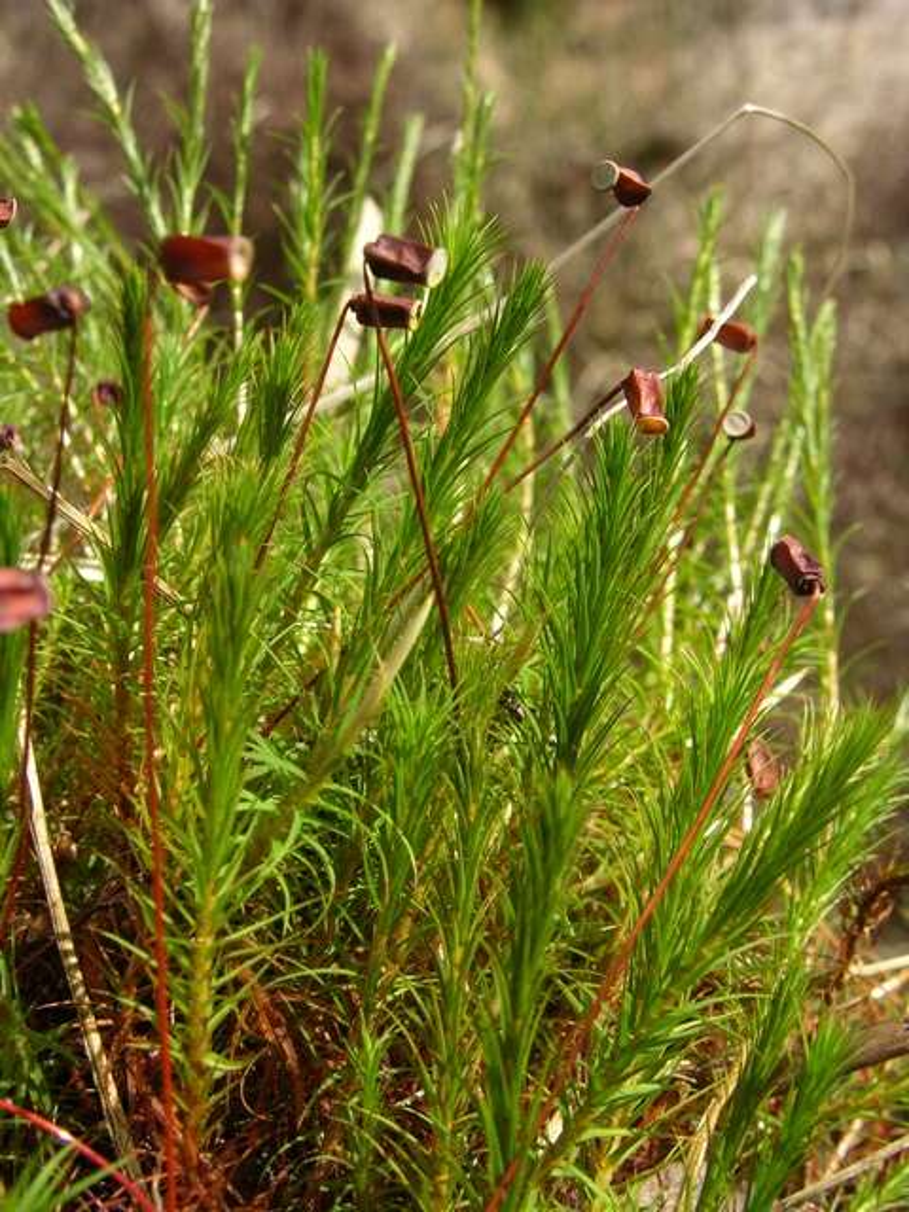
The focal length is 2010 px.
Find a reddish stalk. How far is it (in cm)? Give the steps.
Pixel: (417, 493)
Edges: (364, 266), (455, 694)
Apparent size = sqrt((455 - 364)**2 + (694 - 266)**2) = 438 px
True size ~ 2.5 cm
Distance = focal length * true size / apparent size = 2010 * 2.5 / 438 = 11.5 cm
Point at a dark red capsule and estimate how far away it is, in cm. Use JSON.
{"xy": [205, 260], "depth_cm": 10.4}
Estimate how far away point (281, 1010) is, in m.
0.123
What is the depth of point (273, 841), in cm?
11.1
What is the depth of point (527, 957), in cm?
10.3
